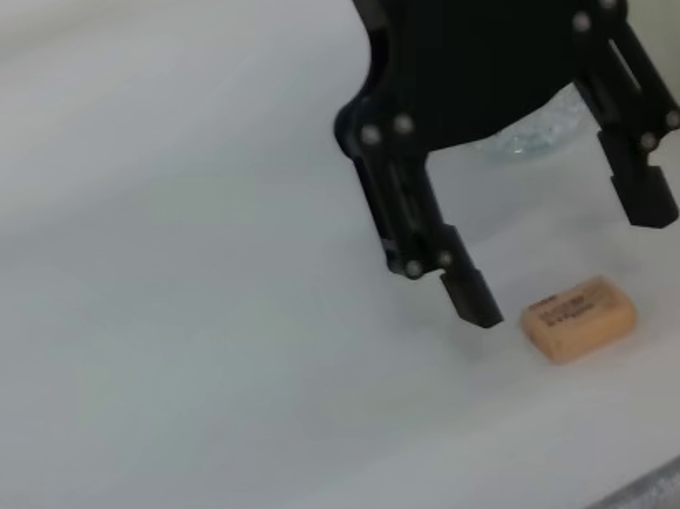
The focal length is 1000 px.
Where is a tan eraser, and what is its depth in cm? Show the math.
Pixel: (581, 315)
Edges: (531, 342), (628, 299)
Size in pixels = sqrt((628 - 531)^2 + (342 - 299)^2) = 106 px
Physical size: about 3.5 cm
Distance = focal length * physical size / size in pixels = 1000 * 3.5 / 106 = 33.0 cm
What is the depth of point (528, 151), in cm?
44.4
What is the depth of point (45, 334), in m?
0.434
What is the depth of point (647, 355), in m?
0.338
